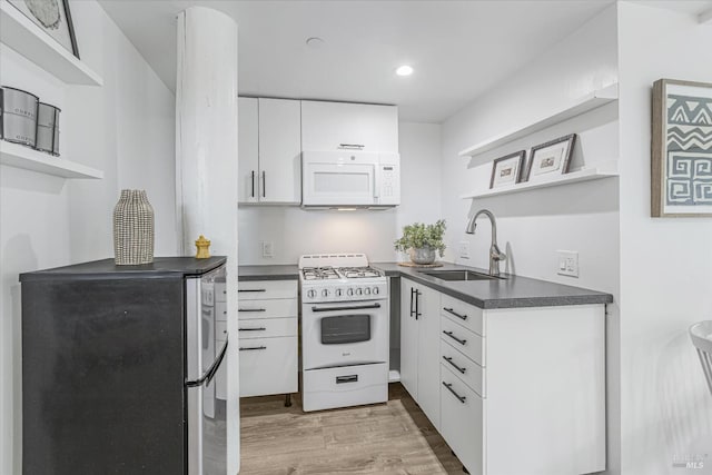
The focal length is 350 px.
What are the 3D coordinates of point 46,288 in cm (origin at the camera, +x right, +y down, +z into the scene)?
(-97, 16, 109)

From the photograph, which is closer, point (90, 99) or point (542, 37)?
point (90, 99)

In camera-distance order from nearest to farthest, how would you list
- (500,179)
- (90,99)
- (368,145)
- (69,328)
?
(69,328) < (90,99) < (500,179) < (368,145)

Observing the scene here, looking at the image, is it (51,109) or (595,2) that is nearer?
(51,109)

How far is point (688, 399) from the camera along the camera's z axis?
65.6 inches

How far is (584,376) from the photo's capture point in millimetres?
1625

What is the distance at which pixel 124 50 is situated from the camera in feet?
6.07

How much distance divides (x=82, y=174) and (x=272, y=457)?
170 cm

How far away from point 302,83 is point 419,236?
1475mm

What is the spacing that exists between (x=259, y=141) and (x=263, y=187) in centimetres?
36

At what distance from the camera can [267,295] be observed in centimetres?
247

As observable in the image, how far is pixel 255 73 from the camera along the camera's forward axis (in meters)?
2.36

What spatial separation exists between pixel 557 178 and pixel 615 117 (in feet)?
1.14

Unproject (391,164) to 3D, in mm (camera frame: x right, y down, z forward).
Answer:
(288, -602, 2865)

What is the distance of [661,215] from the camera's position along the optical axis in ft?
5.21

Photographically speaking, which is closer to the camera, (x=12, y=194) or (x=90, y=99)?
(x=12, y=194)

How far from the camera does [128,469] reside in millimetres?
1141

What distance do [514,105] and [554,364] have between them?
1.64 meters

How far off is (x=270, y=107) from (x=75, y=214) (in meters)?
1.65

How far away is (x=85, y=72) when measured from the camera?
1.28 meters

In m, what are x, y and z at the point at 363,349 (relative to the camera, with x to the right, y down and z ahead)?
(0.05, 0.80, 2.49)

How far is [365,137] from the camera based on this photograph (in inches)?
114

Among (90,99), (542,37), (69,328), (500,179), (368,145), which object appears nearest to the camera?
(69,328)
